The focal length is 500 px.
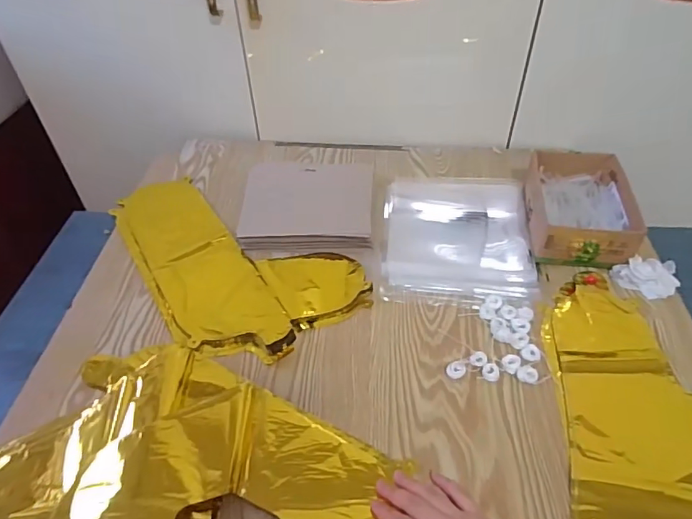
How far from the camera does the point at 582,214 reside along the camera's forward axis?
0.737m

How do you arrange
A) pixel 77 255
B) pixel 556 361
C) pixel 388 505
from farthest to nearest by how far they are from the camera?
pixel 77 255 → pixel 556 361 → pixel 388 505

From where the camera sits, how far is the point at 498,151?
0.901 m

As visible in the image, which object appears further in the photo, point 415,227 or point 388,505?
point 415,227

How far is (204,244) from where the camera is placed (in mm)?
750

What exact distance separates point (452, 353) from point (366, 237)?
0.224m

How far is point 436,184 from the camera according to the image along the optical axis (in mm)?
857

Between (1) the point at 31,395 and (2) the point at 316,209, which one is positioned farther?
(2) the point at 316,209

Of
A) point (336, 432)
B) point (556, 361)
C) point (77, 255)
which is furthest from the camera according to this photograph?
point (77, 255)

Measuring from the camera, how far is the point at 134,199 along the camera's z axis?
0.822 meters

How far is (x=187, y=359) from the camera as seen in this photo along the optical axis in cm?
58.6

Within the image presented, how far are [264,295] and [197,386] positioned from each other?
6.05 inches

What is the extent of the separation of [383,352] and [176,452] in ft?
0.836

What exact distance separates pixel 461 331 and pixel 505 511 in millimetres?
214

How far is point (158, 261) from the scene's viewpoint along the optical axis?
0.723 meters

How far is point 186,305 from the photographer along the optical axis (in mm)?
654

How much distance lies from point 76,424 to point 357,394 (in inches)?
11.92

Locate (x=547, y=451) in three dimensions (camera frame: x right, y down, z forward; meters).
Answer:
(0.210, 0.200, 0.520)

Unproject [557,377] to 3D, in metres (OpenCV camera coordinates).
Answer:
(0.247, 0.138, 0.583)

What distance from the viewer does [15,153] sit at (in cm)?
118.3

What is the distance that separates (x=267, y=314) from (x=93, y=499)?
266mm

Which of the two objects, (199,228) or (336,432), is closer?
(336,432)

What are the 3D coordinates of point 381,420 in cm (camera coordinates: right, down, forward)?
(3.9, 17.7, 54.8)
